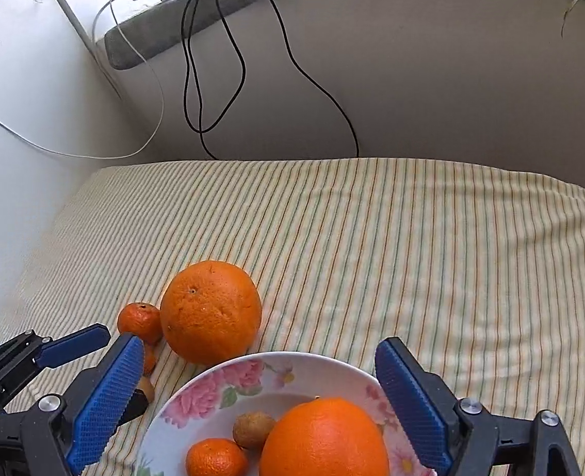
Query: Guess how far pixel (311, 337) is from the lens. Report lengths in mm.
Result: 218 millimetres
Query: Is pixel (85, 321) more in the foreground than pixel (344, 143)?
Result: Yes
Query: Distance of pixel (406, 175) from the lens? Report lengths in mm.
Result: 283 millimetres
